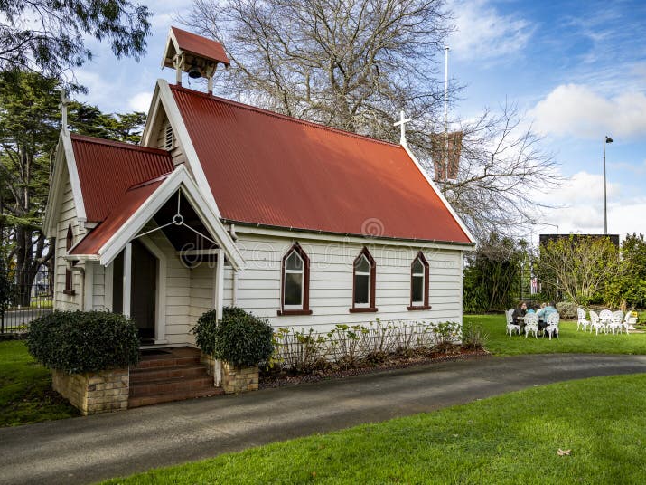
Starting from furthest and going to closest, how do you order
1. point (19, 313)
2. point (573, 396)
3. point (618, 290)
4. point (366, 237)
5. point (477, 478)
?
point (618, 290), point (19, 313), point (366, 237), point (573, 396), point (477, 478)

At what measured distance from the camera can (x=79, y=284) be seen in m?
11.9

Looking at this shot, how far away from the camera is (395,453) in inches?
267

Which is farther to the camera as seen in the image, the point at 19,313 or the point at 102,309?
the point at 19,313

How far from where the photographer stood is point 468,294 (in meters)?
32.6

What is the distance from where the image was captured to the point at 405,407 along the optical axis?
32.3ft

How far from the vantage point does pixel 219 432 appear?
8.04 meters

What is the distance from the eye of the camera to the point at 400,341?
15.7 metres

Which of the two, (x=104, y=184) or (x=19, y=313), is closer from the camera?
(x=104, y=184)

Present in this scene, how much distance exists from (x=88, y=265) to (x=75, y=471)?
5.07 m

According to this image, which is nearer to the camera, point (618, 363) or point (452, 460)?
point (452, 460)

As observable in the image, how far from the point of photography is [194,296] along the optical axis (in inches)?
486

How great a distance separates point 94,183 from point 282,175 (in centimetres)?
495

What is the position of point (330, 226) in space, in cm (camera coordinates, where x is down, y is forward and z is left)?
(-43, 1392, -19)

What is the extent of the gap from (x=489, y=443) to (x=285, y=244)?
7330 millimetres

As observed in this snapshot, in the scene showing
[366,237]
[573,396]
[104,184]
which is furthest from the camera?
[366,237]

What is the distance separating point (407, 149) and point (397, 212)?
15.5 feet

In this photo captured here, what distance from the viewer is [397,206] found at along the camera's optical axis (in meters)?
16.9

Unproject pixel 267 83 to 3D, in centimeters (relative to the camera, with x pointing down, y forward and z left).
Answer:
(-808, 2626, 281)

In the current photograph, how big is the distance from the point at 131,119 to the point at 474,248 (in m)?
28.1

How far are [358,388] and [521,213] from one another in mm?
15390

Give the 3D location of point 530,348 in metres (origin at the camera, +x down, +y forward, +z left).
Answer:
(3.67, 17.96, -7.19)

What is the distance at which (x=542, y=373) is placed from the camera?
1383 cm
